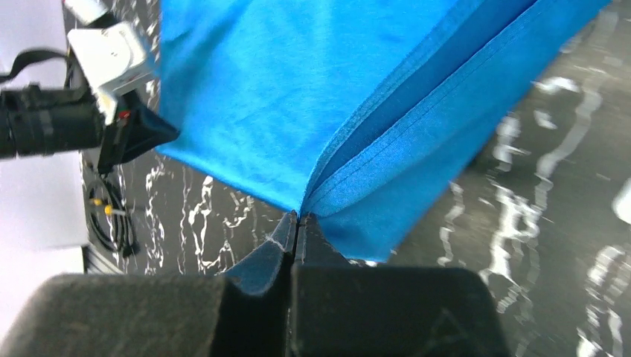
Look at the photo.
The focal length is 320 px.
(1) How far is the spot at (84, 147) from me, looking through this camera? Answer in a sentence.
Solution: The camera sees the spot at (84, 147) at a depth of 29.6 centimetres.
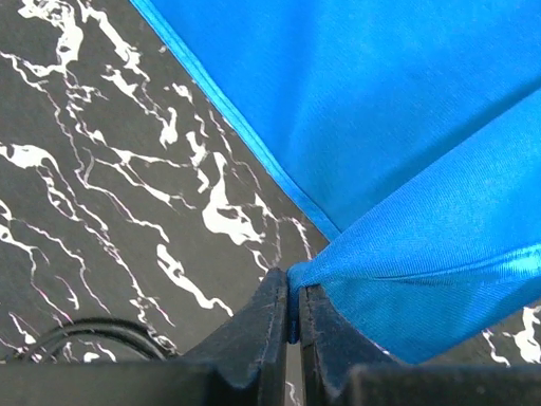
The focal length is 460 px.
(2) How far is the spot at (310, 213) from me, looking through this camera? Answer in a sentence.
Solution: The camera sees the spot at (310, 213) at a depth of 24.9 centimetres.
